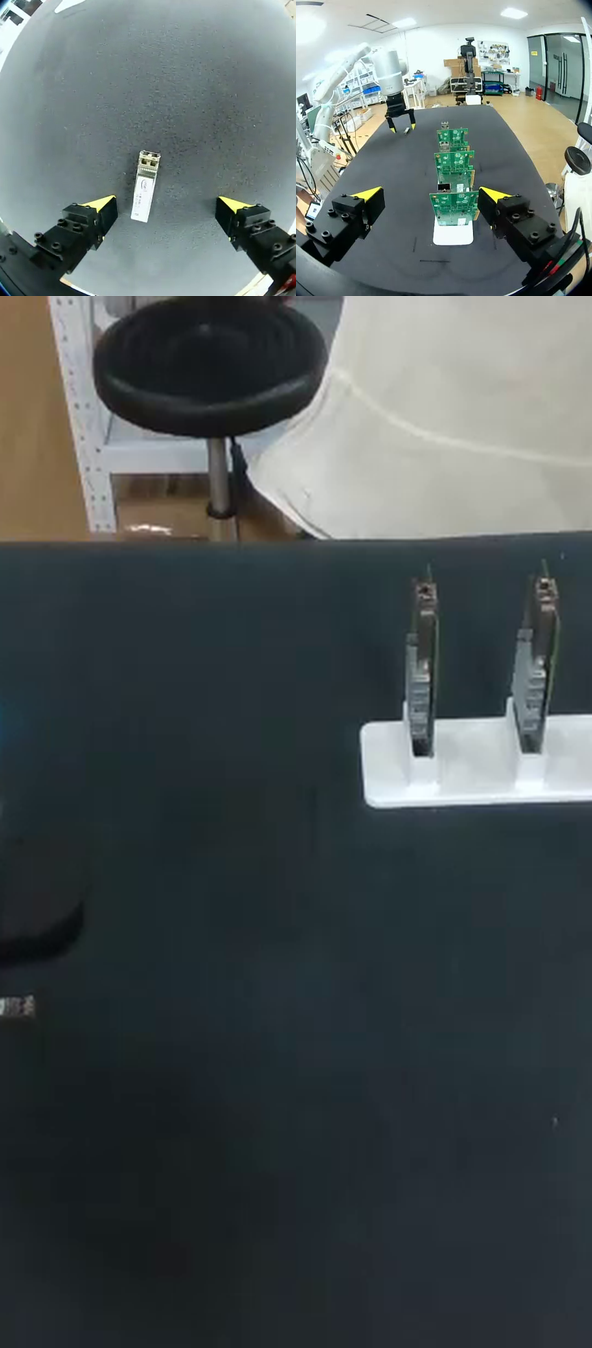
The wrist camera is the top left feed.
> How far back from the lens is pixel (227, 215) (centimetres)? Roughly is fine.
about 8cm
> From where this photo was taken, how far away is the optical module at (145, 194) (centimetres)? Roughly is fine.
about 9cm
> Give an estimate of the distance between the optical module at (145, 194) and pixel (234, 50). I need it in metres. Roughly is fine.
about 0.15m
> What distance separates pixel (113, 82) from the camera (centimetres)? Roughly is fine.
about 10cm
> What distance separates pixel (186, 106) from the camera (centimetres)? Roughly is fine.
about 9cm
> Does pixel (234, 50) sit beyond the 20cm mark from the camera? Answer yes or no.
no
